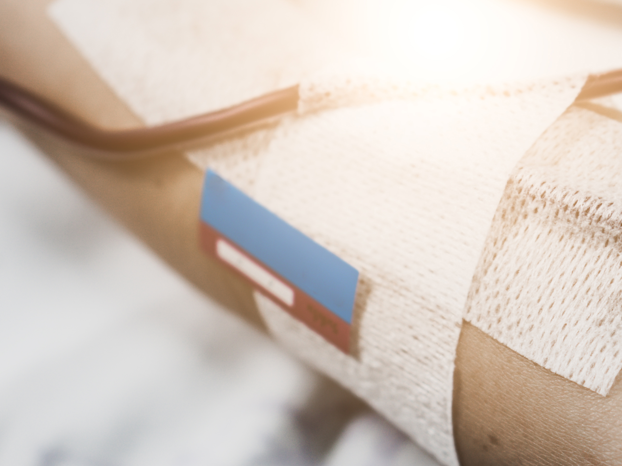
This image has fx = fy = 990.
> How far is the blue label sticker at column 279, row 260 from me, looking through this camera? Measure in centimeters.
around 18.6cm
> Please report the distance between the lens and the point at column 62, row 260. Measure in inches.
around 9.3in
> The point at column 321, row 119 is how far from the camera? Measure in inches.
around 7.5in
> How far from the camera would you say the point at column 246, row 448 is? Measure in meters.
around 0.215m
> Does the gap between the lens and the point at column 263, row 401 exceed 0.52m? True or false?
false
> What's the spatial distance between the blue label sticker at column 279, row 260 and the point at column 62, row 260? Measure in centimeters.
around 7.5cm
